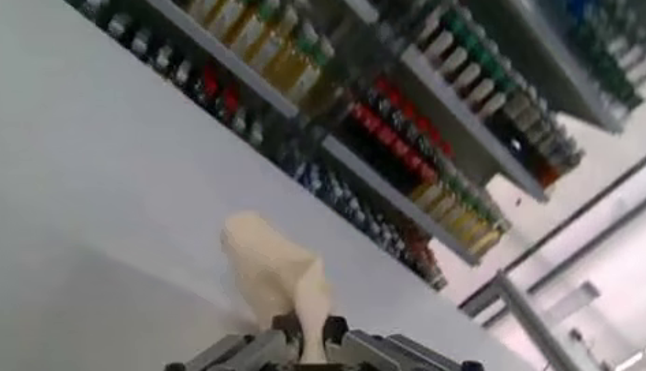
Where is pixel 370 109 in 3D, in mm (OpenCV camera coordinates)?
(150, -242, 1492)

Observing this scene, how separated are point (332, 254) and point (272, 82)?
98.3cm

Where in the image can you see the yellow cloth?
(279, 276)

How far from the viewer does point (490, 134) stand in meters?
1.585

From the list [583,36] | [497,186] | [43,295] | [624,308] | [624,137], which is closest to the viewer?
[43,295]

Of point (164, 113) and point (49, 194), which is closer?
point (49, 194)

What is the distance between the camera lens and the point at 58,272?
0.709 feet

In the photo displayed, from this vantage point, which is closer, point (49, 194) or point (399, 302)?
point (49, 194)

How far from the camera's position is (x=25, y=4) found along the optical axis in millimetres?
394

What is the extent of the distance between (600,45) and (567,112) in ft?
1.316

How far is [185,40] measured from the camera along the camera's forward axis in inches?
58.07

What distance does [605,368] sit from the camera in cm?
170.9

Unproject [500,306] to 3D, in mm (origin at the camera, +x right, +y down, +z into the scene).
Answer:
(1133, 778, 2950)

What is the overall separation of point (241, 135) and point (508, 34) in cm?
105.5

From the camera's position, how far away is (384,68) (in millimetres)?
1305

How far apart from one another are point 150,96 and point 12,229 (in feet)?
0.879

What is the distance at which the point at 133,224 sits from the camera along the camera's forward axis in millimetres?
287

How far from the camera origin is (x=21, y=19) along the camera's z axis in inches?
14.57
